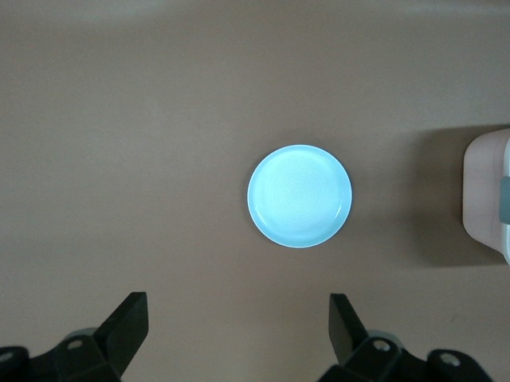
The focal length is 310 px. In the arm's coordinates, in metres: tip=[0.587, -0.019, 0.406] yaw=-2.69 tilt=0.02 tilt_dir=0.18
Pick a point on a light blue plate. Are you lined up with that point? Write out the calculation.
Light blue plate: pixel (300, 191)
Going straight down, the gripper lands at: (257, 210)
Gap right in the picture ≈ 0.078 m
Gap up in the picture ≈ 0.033 m
Picture right, in the arm's axes = (cos(yaw), sin(yaw)) = (cos(-2.69), sin(-2.69)) = (-0.900, -0.436)
Picture up, in the arm's axes = (-sin(yaw), cos(yaw)) = (0.436, -0.900)
Move = gap right · picture right + gap up · picture up = 0.078 · (-0.900, -0.436) + 0.033 · (0.436, -0.900) = (-0.056, -0.064) m
New position = tip + move = (0.587, -0.019) + (-0.056, -0.064) = (0.531, -0.083) m
Distance to move = √((-0.056)² + (-0.064)²) = 0.085 m
Lined up (within 0.02 m)? 0.085 ≥ 0.02, so no
